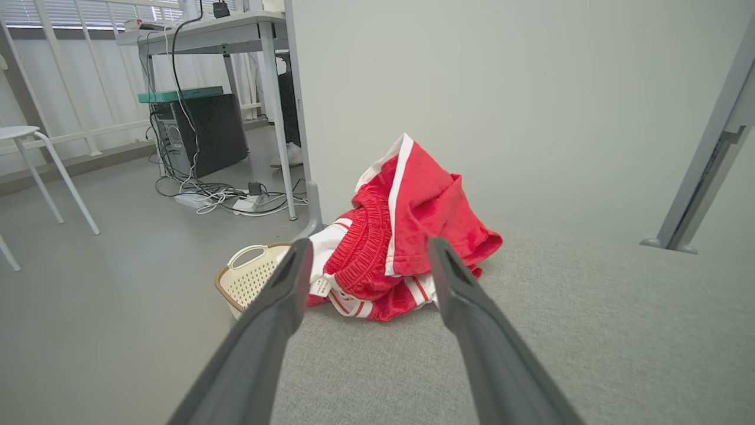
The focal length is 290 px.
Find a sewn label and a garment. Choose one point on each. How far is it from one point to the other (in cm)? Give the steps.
Sewn label: at (321, 287), depth ≈ 27.4 cm
Garment: at (410, 204), depth ≈ 26.7 cm
Offset in the image plane ≈ 11.4 cm
Depth offset = 27.4 - 26.7 = 0.7 cm
Distance = sqrt(offset in the image plane^2 + depth offset^2) = sqrt(11.4^2 + 0.7^2) = 11.4 cm
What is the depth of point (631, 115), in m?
0.569
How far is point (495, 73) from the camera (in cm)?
64.3
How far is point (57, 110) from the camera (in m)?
1.845
